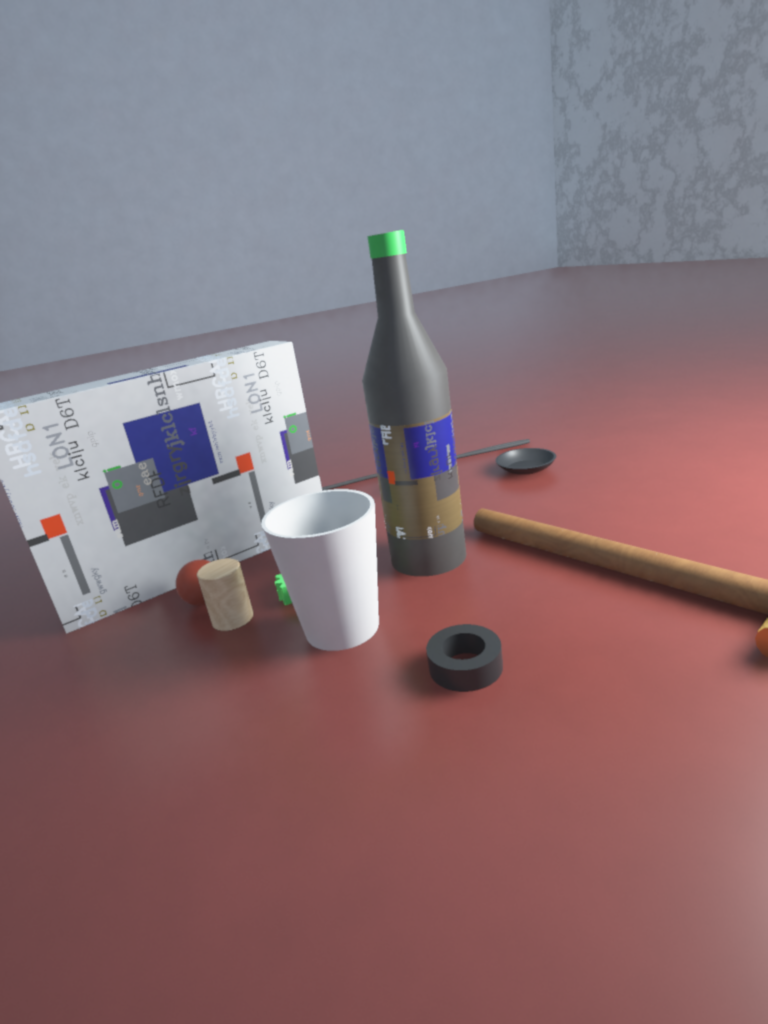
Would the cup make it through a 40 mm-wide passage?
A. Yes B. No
B.
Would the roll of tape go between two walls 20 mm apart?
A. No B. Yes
A.
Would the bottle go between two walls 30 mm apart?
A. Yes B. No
B.
